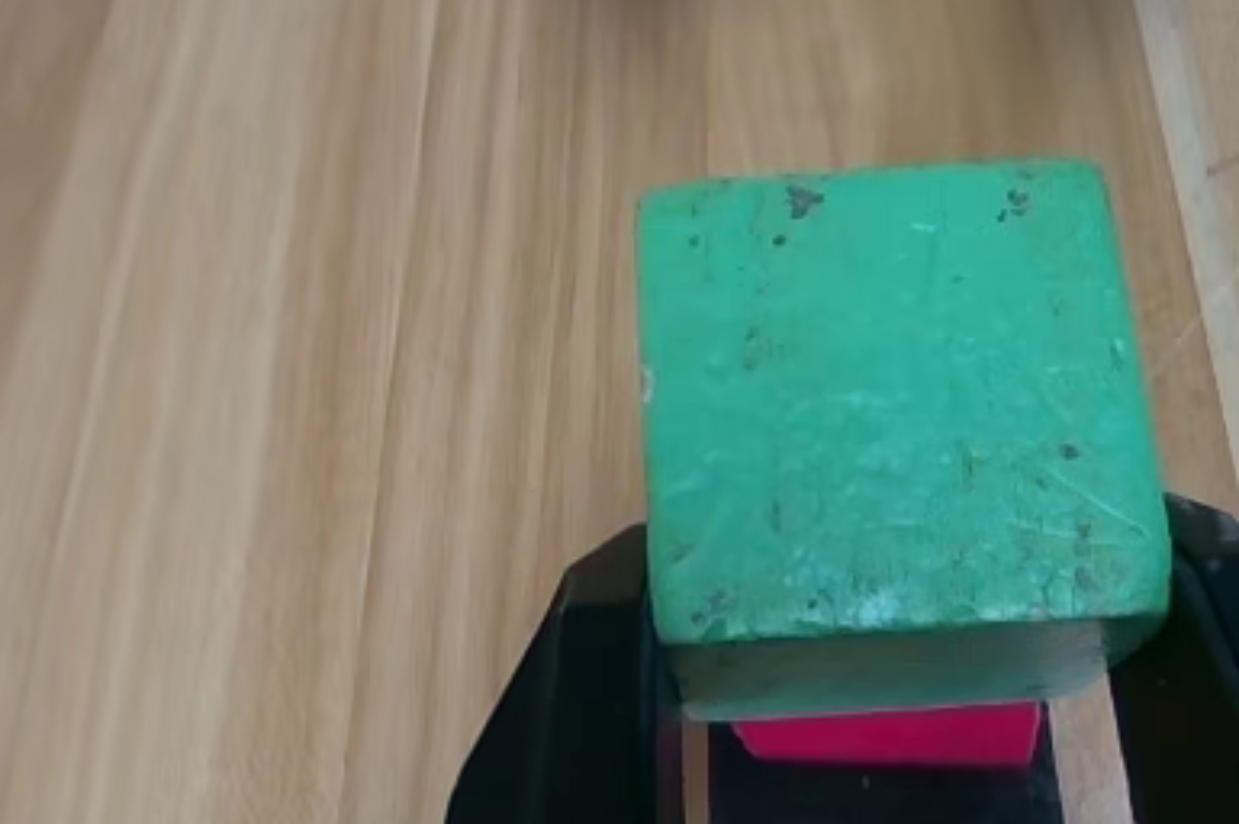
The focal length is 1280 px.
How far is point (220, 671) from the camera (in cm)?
20.6
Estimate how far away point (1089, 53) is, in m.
0.229
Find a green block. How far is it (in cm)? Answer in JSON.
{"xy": [905, 484], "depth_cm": 9.6}
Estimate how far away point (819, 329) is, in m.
0.101
